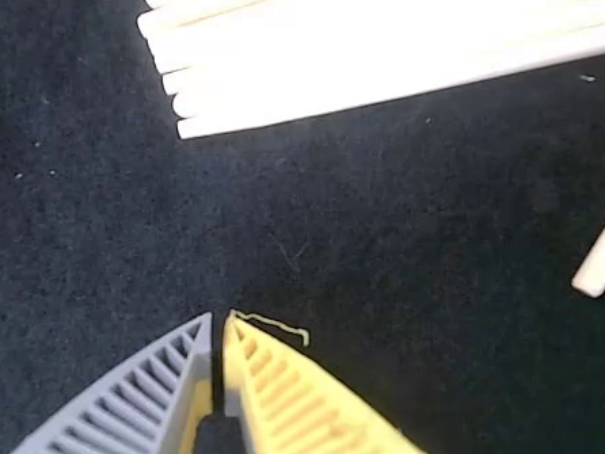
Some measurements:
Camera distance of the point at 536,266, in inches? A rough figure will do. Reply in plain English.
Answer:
Around 5 inches.
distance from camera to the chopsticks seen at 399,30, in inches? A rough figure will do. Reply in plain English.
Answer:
Approximately 5 inches.
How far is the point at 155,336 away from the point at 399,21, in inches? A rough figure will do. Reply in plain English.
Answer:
The distance is about 3 inches.
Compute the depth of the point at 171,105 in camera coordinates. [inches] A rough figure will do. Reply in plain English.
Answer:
I'd estimate 5 inches.
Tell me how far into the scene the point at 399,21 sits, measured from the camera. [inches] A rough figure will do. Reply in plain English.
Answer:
The camera is 5 inches from the point at 399,21.
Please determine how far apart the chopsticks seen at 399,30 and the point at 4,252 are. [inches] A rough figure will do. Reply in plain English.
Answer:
Around 4 inches, point to point.
